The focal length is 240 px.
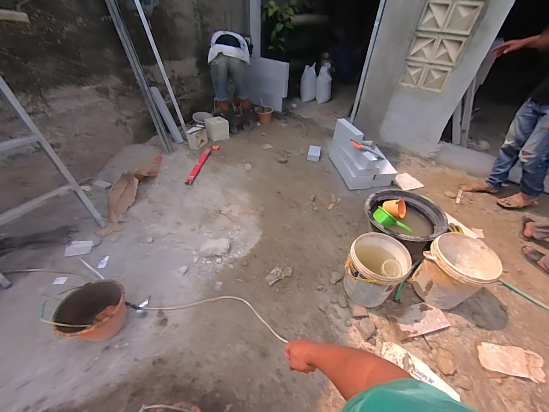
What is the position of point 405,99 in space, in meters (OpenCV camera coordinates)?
(1.221, -0.994, 2.222)

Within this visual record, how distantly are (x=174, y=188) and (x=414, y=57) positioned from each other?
2343 millimetres

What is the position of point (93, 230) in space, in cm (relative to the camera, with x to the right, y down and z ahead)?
(-137.4, 18.4, 181.5)

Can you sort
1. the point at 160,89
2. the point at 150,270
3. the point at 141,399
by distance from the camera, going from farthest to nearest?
the point at 160,89 → the point at 150,270 → the point at 141,399

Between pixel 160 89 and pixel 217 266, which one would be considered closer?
pixel 217 266

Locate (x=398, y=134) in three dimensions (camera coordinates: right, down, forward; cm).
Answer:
(125.9, -72.9, 242.1)

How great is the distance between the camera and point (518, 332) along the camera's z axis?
4.321 ft

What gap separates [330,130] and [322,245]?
1.578m

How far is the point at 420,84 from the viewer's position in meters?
2.105

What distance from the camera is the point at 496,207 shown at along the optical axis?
196.4 centimetres

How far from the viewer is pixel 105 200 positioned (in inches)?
80.36

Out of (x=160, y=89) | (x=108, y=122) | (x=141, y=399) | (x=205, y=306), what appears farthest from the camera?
(x=160, y=89)

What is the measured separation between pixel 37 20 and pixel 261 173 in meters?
1.784

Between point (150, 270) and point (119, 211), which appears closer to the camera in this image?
point (150, 270)

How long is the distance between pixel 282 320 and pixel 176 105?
2.141m

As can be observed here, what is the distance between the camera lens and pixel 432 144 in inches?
90.55

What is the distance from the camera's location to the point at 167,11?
2.146 metres

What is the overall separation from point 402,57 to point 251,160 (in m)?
1.605

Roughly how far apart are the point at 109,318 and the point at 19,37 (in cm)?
177.6

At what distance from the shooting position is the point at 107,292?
139.4 centimetres

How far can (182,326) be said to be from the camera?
1.374m

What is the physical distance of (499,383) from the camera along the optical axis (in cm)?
115.4

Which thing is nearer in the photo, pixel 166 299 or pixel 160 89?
pixel 166 299
